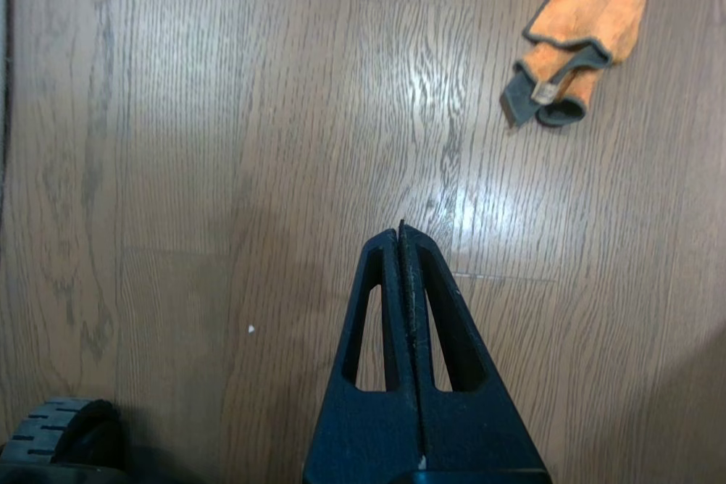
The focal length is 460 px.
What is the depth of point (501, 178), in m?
0.513
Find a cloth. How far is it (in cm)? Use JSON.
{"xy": [582, 31], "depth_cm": 47.2}
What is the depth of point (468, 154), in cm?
51.2
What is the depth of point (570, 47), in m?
0.475
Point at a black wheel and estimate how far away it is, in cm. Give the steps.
Location: (71, 433)
Endpoints: (17, 427), (124, 435)
Size in the image = sqrt((124 - 17)**2 + (435 - 427)**2) = 107 px
Actual size ~ 11.4 cm
Depth = focal length * actual size / size in the image = 460 * 11.4 / 107 = 49.0 cm
